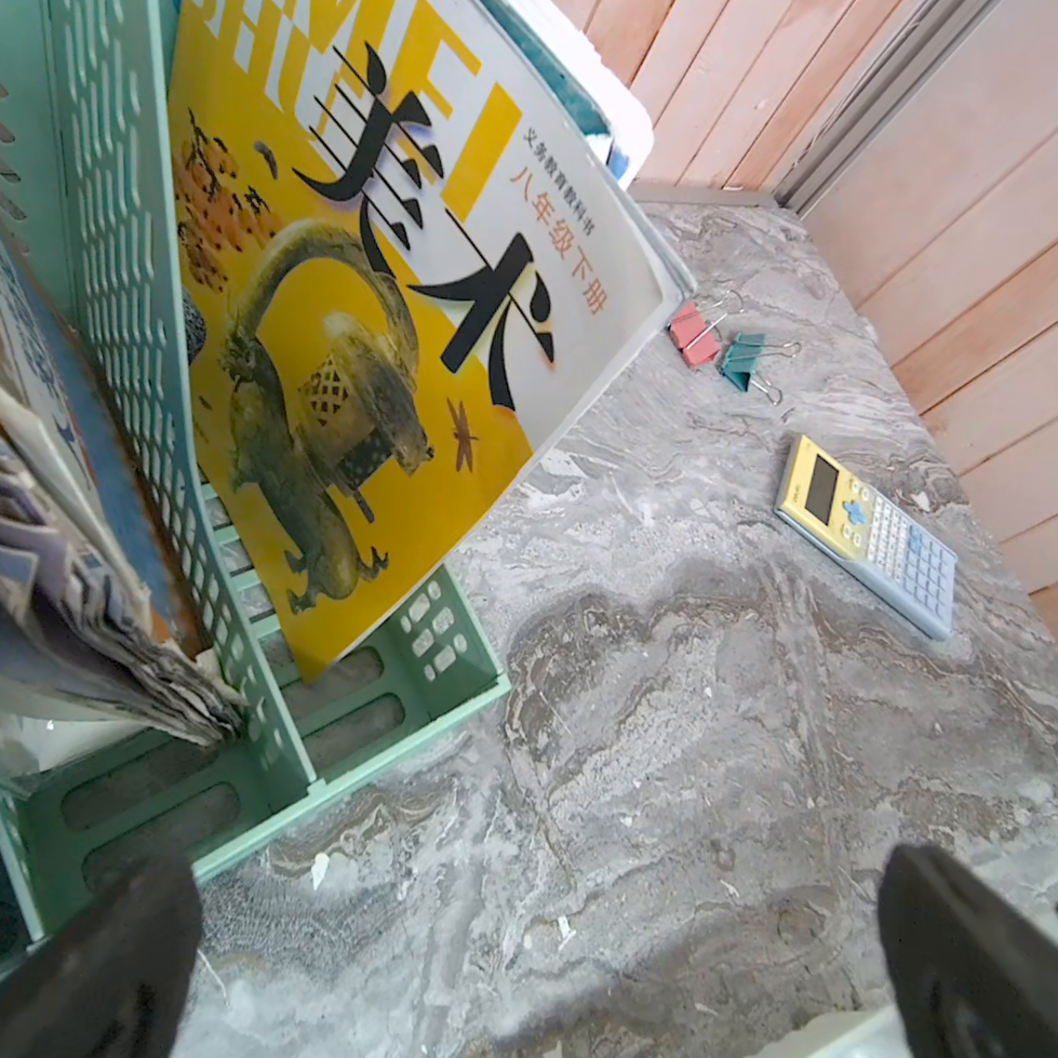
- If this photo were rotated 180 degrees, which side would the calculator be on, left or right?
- left
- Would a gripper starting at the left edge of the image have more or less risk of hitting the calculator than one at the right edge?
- less
